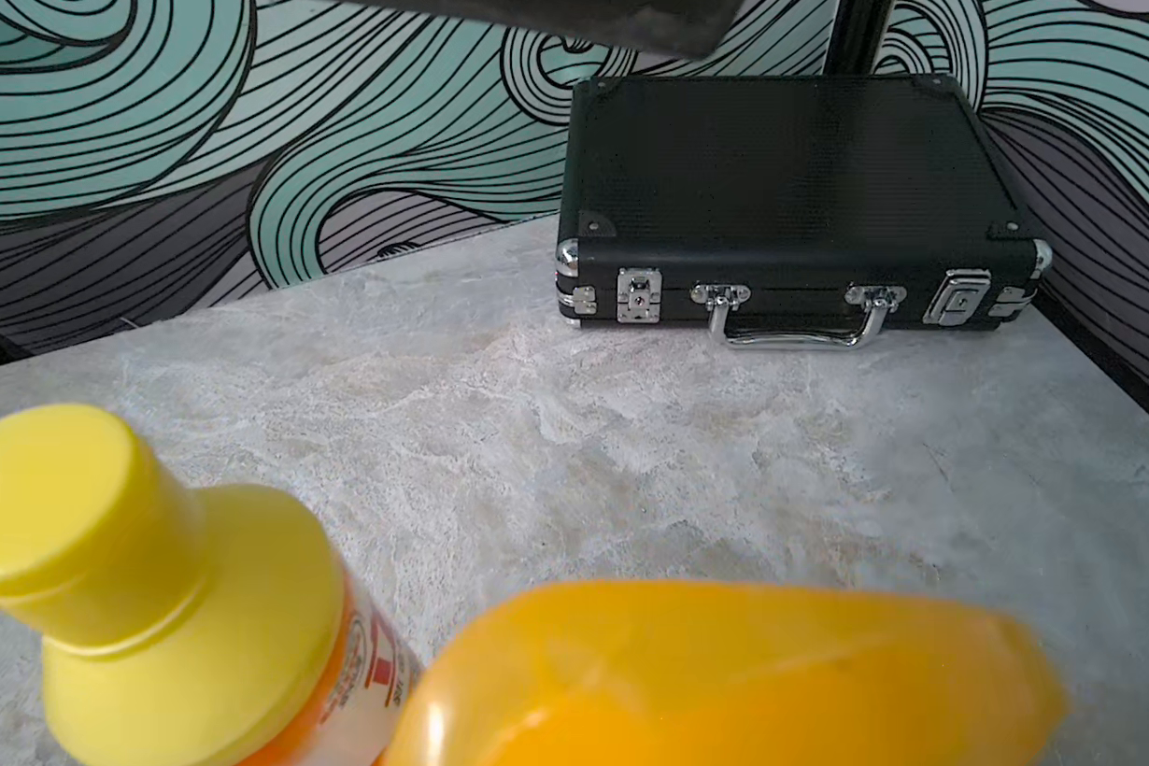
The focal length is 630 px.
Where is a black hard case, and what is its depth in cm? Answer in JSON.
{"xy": [795, 187], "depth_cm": 41.8}
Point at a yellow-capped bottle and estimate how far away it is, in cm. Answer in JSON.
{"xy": [228, 670], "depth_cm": 10.7}
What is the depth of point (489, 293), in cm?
45.8
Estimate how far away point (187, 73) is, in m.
0.410
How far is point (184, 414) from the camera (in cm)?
40.2
